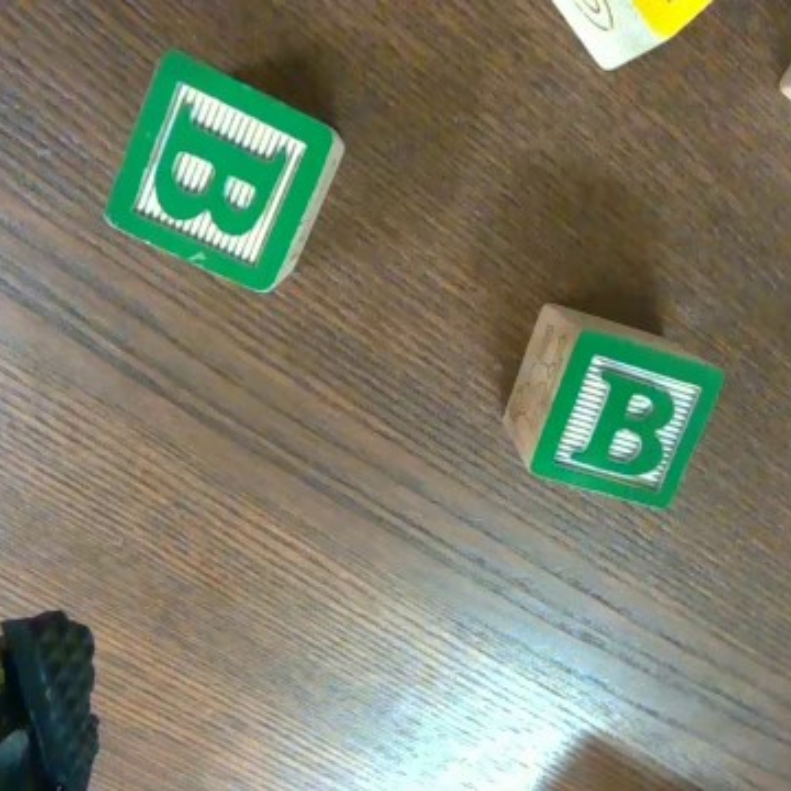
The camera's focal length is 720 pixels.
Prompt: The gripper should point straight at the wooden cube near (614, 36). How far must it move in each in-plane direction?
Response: 32 mm right, 74 mm up

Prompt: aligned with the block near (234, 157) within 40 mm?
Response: no

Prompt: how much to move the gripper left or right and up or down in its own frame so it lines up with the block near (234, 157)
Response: 34 mm left, 56 mm up

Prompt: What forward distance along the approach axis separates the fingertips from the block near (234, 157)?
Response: 52 mm

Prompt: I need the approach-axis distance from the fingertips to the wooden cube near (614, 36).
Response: 76 mm

